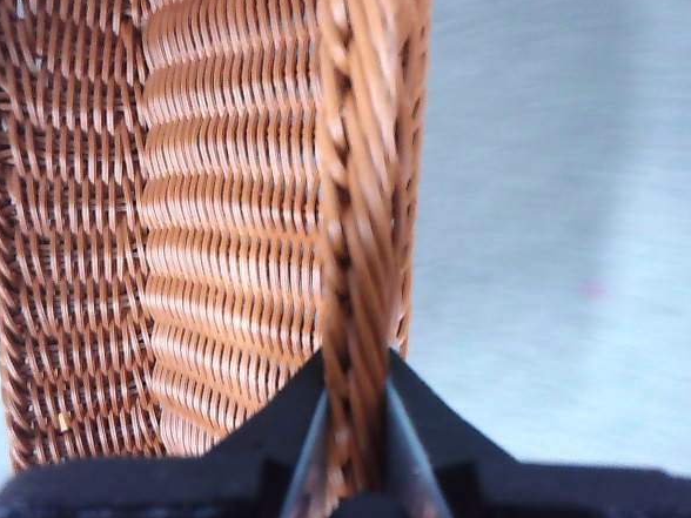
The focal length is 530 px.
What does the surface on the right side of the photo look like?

A plain, pale grey surface

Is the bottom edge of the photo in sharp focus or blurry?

Blurry

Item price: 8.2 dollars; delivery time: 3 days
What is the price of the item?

The item's price is 8.2 dollars.

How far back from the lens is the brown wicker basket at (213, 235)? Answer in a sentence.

The brown wicker basket at (213, 235) sits about 22.0 cm away.

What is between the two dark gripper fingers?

The woven basket's rim

